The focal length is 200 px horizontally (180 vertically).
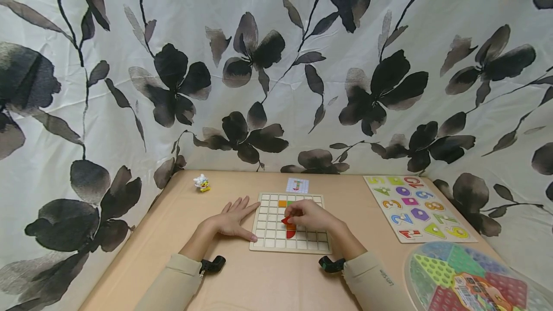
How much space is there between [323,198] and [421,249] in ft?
0.981

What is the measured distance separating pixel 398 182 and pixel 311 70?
57.1 cm

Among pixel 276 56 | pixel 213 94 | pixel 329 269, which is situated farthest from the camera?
pixel 213 94

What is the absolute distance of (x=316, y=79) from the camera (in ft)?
1.739

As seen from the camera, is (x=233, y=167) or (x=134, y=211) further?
(x=233, y=167)

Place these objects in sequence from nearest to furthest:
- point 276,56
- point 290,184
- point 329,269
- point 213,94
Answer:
point 329,269, point 276,56, point 213,94, point 290,184

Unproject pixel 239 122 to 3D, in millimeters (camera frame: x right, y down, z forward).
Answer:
(-119, -116, 641)

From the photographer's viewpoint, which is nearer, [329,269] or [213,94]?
[329,269]

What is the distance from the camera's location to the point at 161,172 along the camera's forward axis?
625 mm

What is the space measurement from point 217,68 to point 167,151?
0.318m

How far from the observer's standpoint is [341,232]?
46.2cm

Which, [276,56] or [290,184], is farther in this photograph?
[290,184]

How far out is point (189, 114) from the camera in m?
0.657

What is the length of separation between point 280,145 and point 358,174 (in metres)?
0.351

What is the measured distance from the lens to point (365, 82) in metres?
0.529

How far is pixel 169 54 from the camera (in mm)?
502

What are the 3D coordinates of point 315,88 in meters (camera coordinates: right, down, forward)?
(0.104, -0.201, 0.544)

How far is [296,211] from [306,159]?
0.240 meters

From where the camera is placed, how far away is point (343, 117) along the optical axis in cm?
60.3

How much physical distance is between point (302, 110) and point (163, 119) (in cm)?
39.5

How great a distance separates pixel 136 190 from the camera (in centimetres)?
51.3

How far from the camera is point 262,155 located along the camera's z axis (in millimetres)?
730

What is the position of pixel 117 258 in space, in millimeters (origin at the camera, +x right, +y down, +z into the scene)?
(-405, 287, 510)
